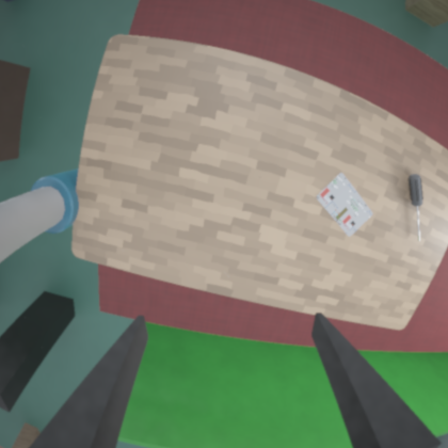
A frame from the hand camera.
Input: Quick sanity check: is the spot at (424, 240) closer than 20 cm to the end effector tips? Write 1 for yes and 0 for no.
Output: 0
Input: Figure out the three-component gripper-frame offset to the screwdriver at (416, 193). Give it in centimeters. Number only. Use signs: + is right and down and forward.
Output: (29, -4, 23)
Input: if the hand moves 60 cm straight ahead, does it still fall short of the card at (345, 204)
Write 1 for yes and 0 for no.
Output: 0
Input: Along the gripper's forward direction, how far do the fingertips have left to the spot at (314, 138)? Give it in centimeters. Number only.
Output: 25
